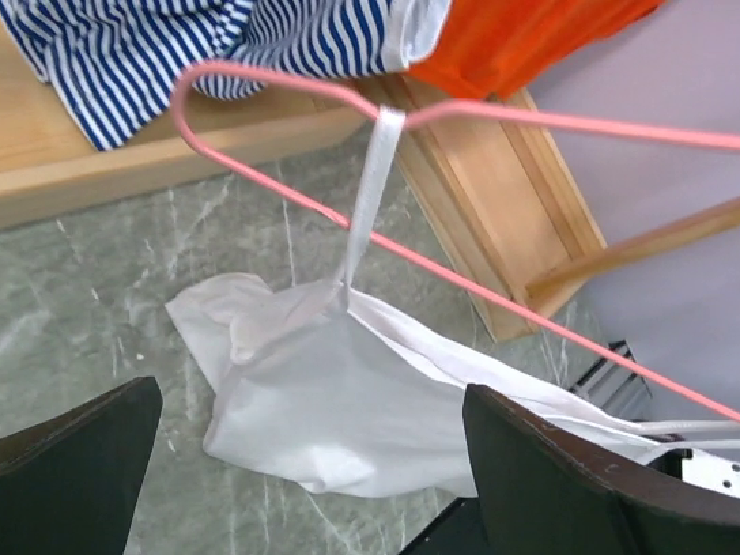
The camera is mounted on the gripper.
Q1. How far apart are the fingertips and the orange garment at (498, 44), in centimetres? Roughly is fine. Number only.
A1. 38

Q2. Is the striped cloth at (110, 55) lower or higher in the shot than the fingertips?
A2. higher

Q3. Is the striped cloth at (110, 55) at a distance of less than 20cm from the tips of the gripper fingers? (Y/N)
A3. N

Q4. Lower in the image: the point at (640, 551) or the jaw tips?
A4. the point at (640, 551)

